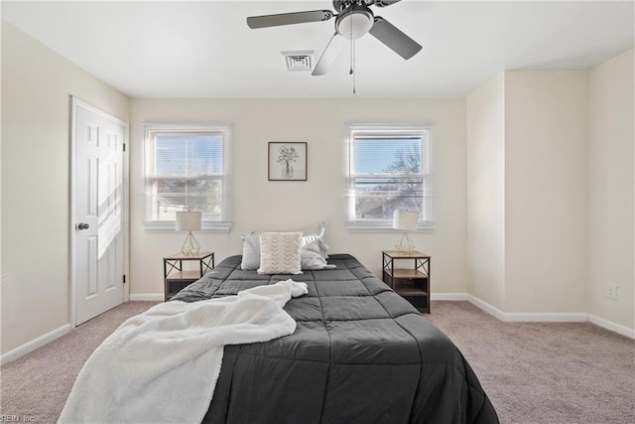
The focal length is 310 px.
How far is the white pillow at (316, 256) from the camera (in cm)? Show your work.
Edge pixels: (301, 266), (336, 266)
Physical size ≈ 34.2 cm
Size in the image = 336 - 301 = 35 px
Distance = focal length * physical size / size in the image = 310 * 34.2 / 35 = 302.9 cm
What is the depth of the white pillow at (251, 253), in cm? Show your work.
Edge pixels: (252, 232), (250, 270)
Physical size ≈ 38.2 cm
Size in the image = sqrt((252 - 250)^2 + (270 - 232)^2) = 38 px
Distance = focal length * physical size / size in the image = 310 * 38.2 / 38 = 311.6 cm
